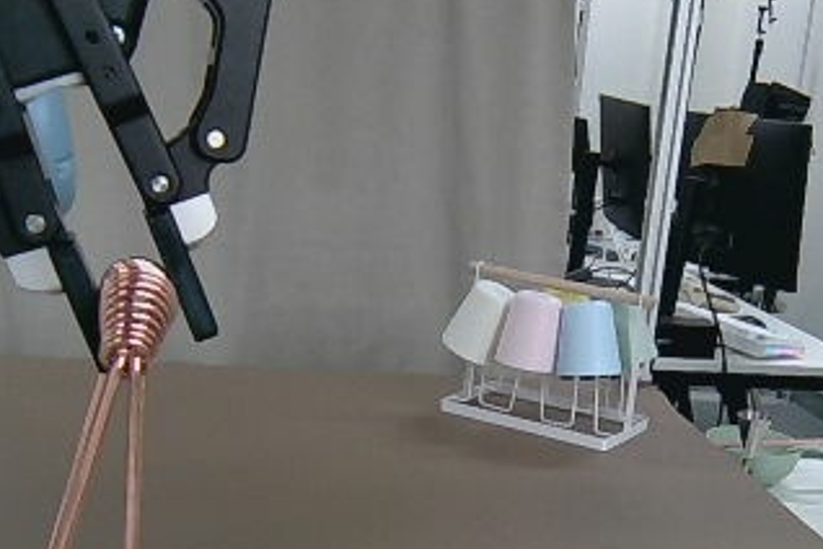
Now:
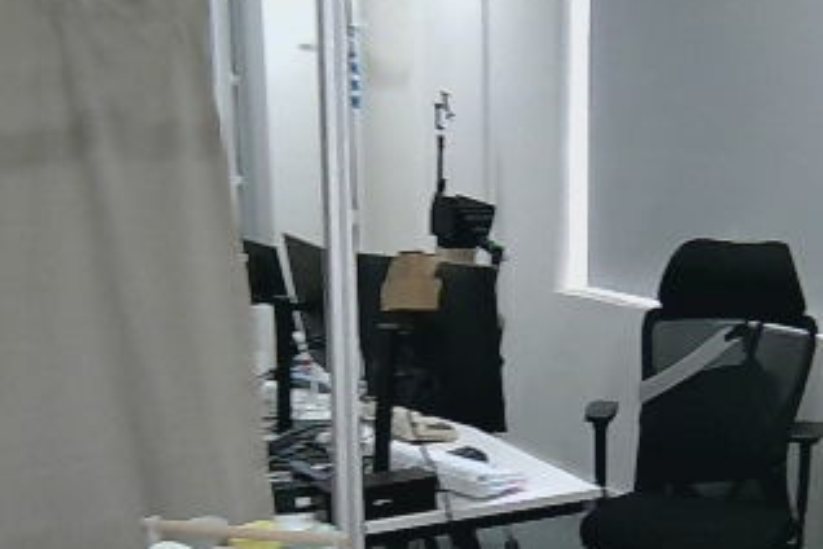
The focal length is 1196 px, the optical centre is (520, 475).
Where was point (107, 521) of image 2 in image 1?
[418, 307]
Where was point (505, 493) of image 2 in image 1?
[780, 357]
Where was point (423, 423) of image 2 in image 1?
[707, 291]
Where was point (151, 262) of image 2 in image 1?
[492, 72]
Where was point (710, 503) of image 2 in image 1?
out of view
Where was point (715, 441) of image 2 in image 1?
out of view
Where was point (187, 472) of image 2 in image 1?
hidden
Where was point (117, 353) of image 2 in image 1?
[448, 154]
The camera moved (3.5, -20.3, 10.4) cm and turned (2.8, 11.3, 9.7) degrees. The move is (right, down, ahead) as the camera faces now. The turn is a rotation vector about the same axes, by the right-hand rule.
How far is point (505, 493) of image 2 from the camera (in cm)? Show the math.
Same point in image 1: (780, 357)
Lens distortion: small
With the camera's turn undone = (780, 357) rotated by (-2.8, -11.3, -9.7) degrees = (523, 396)
Parallax in y = 396 - 493 = -97 px
Pixels from centre = 396 - 475 = -79 px
Depth = (focal length · move down - pixels from centre · move ahead) / parallax = (1196 · (-20.3) - (-79) · 10.4) / (-97) = (-24278.8 - (-821.6)) / (-97) = -23457.2 / (-97) = 241.8 cm
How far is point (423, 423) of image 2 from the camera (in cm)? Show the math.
Same point in image 1: (707, 291)
Lens distortion: small
With the camera's turn undone = (707, 291) rotated by (-2.8, -11.3, -9.7) degrees = (442, 343)
Parallax in y = 343 - 423 = -80 px
Pixels from centre = 343 - 475 = -132 px
Depth = (focal length · move down - pixels from centre · move ahead) / parallax = (1196 · (-20.3) - (-132) · 10.4) / (-80) = (-24278.8 - (-1372.8)) / (-80) = -22906 / (-80) = 286.3 cm
